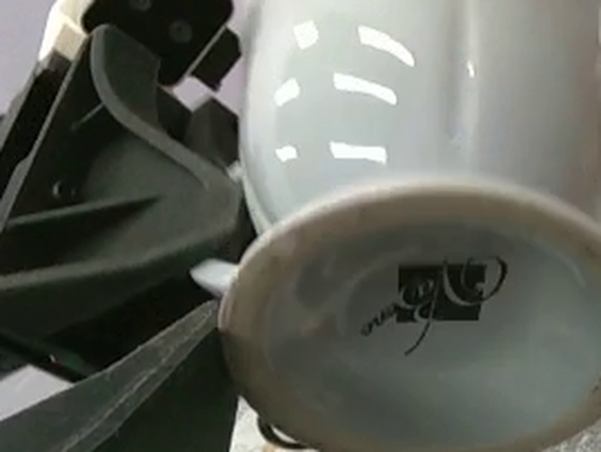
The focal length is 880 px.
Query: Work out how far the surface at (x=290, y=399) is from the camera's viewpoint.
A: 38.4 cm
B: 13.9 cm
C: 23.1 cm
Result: B
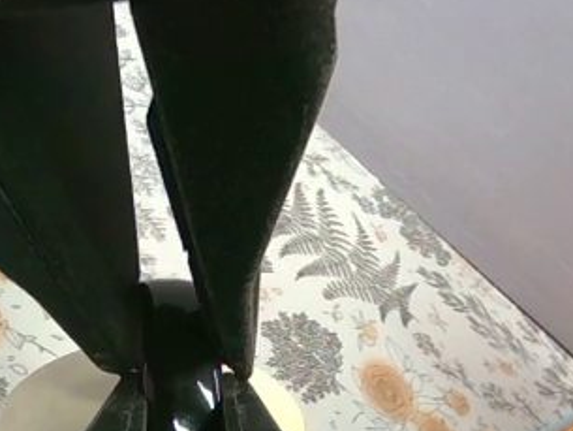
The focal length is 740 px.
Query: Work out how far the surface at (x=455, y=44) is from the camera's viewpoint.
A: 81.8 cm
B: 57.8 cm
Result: B
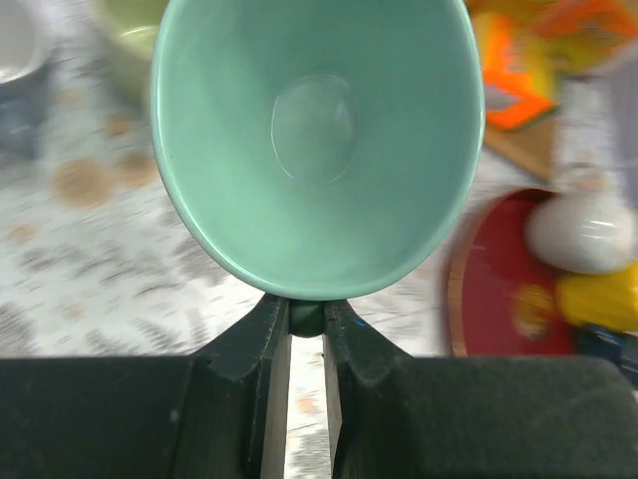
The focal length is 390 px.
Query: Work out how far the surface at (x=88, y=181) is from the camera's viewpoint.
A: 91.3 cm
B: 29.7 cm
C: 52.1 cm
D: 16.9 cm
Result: B
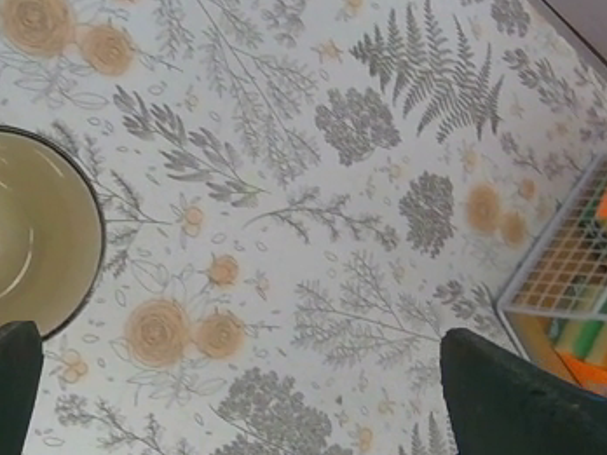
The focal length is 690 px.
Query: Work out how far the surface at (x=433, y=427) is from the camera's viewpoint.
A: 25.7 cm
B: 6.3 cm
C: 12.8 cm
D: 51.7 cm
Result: D
